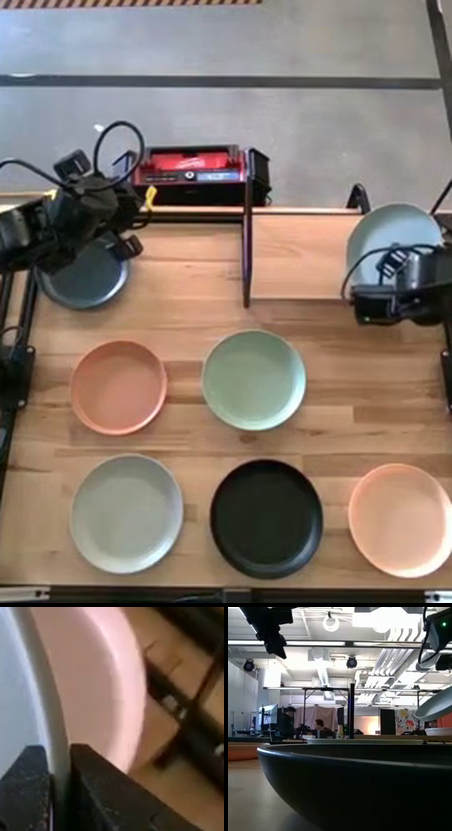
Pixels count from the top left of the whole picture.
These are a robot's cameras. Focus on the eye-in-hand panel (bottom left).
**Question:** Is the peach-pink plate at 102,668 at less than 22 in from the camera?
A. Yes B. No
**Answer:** A

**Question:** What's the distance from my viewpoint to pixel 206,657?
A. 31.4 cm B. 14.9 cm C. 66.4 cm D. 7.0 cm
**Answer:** A

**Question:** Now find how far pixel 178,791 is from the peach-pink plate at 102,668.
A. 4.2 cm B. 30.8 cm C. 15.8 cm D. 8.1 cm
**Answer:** D

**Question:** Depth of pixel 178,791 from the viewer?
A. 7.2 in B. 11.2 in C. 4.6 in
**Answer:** B

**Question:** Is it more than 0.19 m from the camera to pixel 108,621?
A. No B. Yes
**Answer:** B

